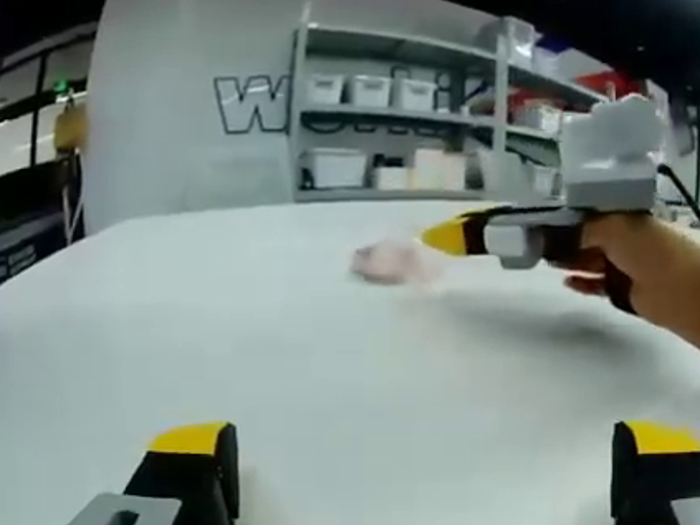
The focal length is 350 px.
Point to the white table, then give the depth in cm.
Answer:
(386,391), 17.7 cm

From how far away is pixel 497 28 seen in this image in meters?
2.428

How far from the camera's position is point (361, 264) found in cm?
36.3

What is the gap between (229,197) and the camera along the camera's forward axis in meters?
1.301

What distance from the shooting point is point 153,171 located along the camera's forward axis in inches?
90.71

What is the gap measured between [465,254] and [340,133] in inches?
105.66

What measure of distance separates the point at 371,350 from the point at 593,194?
6.84 inches

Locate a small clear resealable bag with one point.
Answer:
[389,260]

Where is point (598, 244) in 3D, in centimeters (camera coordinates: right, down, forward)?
(15.7, -1.3, 18.5)

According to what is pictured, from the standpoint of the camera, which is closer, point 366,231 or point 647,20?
point 366,231

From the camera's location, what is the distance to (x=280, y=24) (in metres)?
2.335

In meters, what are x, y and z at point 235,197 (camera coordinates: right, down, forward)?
(-0.450, -0.247, 1.306)

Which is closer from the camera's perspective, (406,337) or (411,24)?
(406,337)

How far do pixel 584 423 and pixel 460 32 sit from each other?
3.629 m

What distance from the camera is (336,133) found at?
272.1cm

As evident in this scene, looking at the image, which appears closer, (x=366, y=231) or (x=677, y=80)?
(x=366, y=231)

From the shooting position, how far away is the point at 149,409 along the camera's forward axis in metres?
0.158

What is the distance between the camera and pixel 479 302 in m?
0.290

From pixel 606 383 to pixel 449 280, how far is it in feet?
0.669
